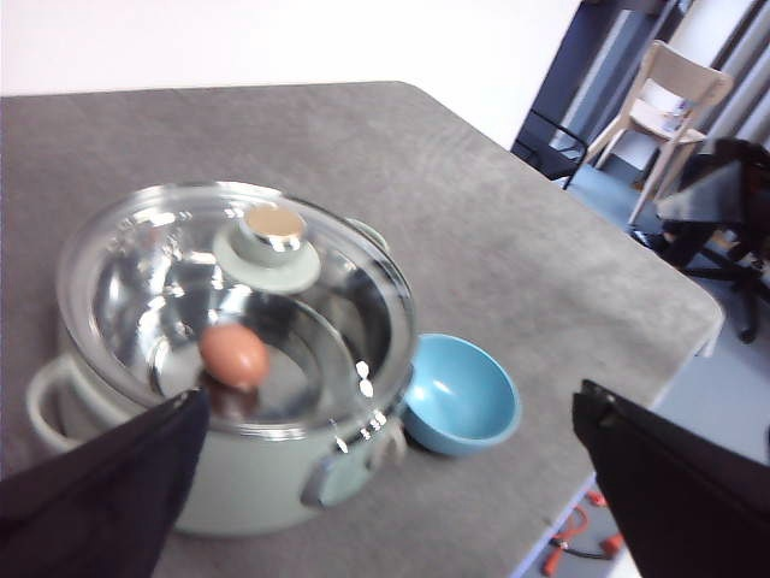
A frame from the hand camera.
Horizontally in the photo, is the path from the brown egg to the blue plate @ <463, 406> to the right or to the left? right
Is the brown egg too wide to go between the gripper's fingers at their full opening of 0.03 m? yes
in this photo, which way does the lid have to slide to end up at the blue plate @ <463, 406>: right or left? right
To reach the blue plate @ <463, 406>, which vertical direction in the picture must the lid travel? down
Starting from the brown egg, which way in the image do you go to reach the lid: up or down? up
